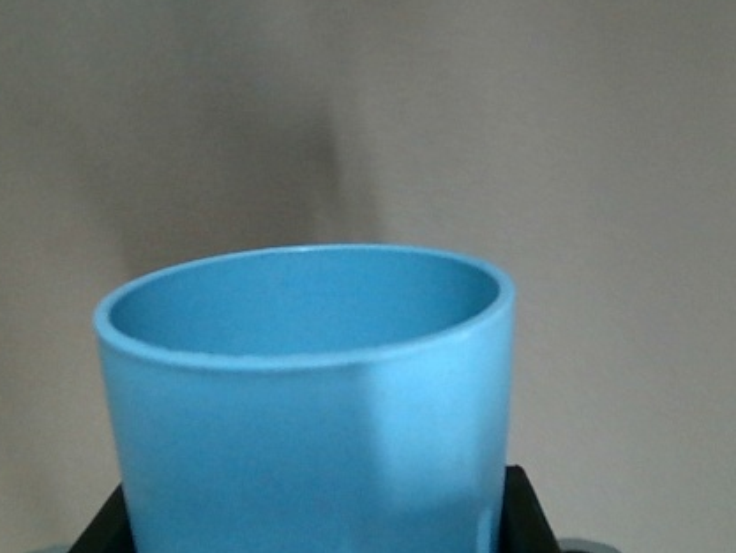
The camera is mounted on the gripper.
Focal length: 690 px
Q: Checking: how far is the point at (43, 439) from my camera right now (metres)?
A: 0.240 m
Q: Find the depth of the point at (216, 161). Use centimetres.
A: 23.7 cm
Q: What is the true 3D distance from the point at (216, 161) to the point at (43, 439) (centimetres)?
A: 11.4 cm
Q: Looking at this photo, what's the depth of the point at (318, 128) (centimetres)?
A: 24.0 cm
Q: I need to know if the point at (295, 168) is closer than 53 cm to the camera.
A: yep
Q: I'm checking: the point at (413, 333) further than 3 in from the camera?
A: yep
